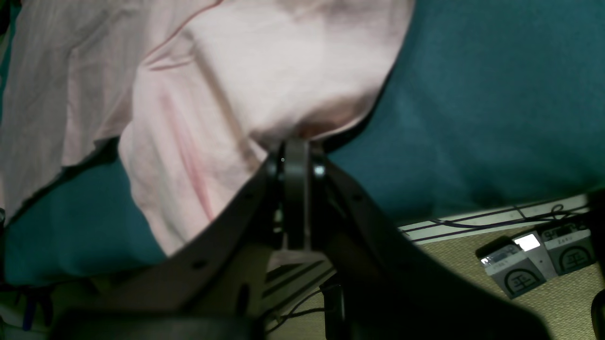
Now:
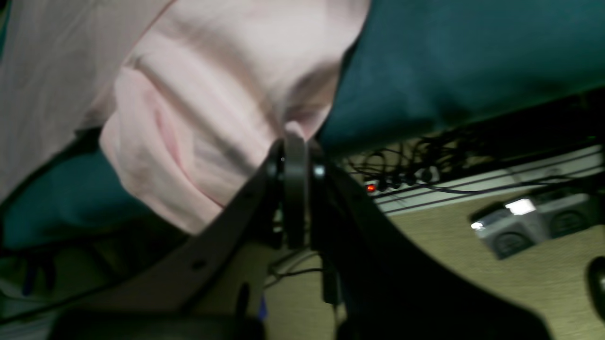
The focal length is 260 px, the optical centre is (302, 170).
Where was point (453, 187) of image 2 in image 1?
[457, 220]
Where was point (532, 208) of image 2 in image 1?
[539, 243]
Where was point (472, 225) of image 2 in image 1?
[481, 261]
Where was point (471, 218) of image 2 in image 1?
[480, 254]
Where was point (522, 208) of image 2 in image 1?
[530, 243]
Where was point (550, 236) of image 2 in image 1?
[559, 273]
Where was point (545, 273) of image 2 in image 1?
[557, 312]
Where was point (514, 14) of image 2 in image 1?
[532, 119]
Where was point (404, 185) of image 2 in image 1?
hidden
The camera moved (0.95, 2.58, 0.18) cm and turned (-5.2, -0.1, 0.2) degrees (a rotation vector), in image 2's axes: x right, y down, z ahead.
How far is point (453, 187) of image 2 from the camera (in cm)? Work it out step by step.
Match in image 1: (457, 220)
Lens distortion: small
Corrected for the turn = (457, 220) rotated by (5.2, 0.1, -0.2) degrees = (456, 195)
Disparity in y = 195 − 187 = 8 px, too small to triangulate
Depth ≈ 67.8 cm
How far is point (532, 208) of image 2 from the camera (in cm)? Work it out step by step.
Match in image 1: (539, 243)
Lens distortion: small
Corrected for the turn = (539, 243) rotated by (5.2, 0.1, -0.2) degrees = (535, 217)
Disparity in y = 217 − 208 = 9 px, too small to triangulate
Depth ≈ 59.9 cm
